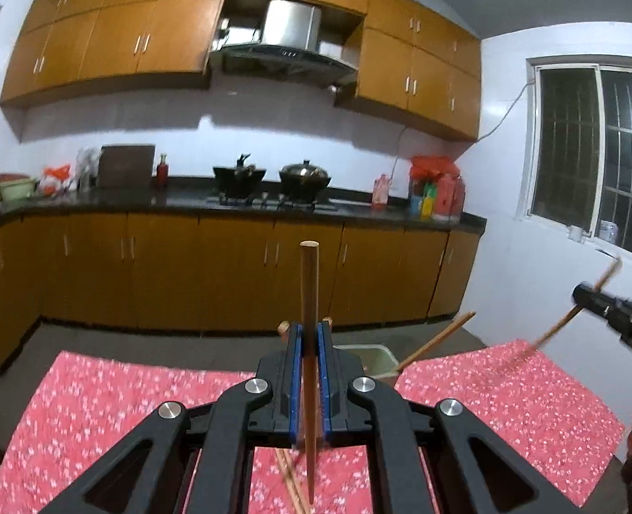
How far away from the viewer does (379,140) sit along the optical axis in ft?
6.535

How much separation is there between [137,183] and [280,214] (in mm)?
1025

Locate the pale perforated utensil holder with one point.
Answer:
(368,359)

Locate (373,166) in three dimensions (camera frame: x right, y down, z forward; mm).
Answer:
(437, -693, 2042)

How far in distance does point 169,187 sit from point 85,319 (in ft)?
3.248

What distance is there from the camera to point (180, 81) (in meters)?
1.302

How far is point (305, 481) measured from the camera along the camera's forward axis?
27.5 cm

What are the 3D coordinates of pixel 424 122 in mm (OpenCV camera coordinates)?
(798, -988, 1791)

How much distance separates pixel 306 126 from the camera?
5.928 ft

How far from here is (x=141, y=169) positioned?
150.4cm

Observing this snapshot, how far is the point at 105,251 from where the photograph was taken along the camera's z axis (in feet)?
3.721

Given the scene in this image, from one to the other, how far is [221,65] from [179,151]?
626 millimetres

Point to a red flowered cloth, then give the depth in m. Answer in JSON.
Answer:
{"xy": [97, 401], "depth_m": 0.296}

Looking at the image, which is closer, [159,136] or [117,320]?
[117,320]

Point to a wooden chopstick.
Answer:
(309,310)

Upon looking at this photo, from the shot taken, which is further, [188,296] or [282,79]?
[282,79]

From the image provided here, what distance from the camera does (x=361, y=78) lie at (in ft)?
4.772

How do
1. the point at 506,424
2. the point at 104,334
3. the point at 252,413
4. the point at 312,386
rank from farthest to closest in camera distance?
the point at 104,334
the point at 506,424
the point at 312,386
the point at 252,413

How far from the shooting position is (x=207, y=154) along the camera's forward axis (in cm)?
166.1

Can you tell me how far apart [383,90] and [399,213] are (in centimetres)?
84.0
